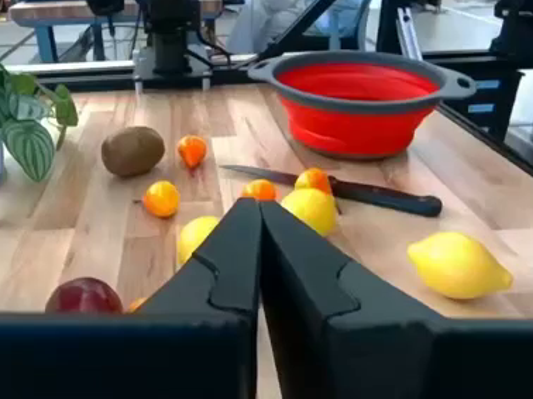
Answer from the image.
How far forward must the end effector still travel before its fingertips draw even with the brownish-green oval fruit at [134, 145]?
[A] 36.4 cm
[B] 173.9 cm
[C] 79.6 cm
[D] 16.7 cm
[A] 36.4 cm
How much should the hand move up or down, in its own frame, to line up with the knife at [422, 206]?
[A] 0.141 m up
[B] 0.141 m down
[B] 0.141 m down
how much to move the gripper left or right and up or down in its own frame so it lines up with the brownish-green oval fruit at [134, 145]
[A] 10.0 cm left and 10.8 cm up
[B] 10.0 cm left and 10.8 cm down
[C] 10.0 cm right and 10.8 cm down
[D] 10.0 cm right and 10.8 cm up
[B] 10.0 cm left and 10.8 cm down
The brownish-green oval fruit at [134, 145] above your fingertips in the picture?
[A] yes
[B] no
[A] yes
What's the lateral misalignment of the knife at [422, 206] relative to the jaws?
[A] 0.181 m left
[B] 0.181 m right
[B] 0.181 m right
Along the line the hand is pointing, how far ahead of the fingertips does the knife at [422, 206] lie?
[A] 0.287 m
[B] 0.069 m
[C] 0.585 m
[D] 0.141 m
[A] 0.287 m
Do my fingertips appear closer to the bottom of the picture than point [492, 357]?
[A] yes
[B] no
[B] no
